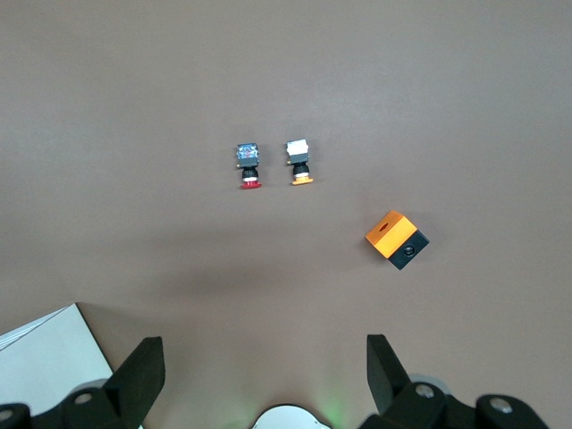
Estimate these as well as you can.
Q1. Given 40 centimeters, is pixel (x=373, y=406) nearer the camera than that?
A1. nope

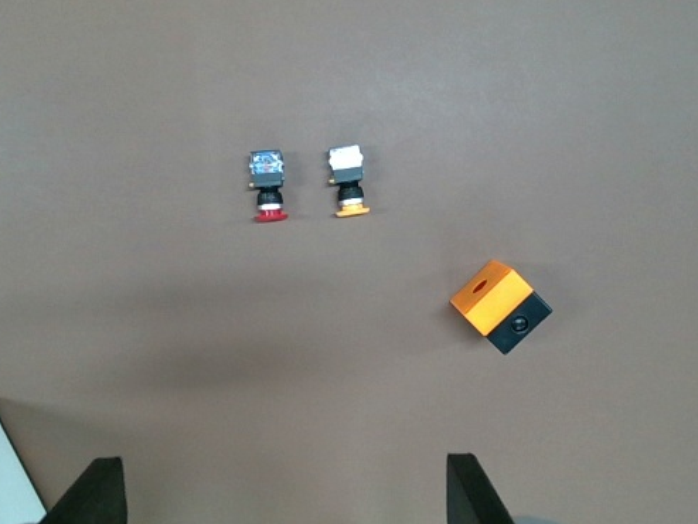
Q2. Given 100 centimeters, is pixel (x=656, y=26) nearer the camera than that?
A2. yep

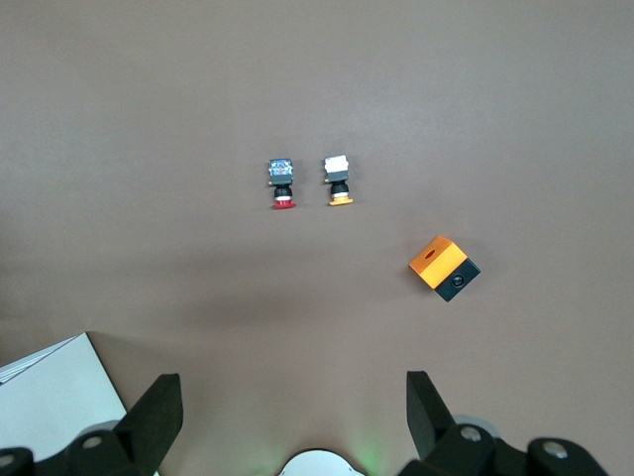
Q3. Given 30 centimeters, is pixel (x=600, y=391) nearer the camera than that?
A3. nope

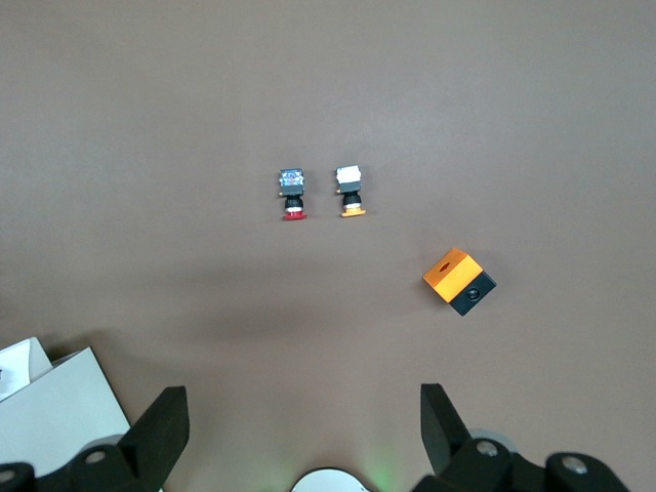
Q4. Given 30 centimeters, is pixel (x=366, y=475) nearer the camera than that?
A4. nope

